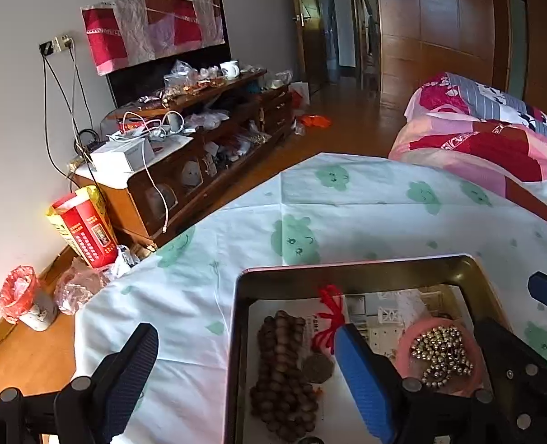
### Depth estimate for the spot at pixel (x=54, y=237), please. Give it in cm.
101.4 cm

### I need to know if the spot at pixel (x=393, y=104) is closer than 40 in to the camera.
no

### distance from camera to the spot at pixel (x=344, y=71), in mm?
4171 mm

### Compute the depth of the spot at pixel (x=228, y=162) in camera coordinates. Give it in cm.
147.2 cm

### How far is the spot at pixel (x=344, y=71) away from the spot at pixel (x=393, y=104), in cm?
208.7 cm

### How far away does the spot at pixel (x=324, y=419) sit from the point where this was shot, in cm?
14.5 cm

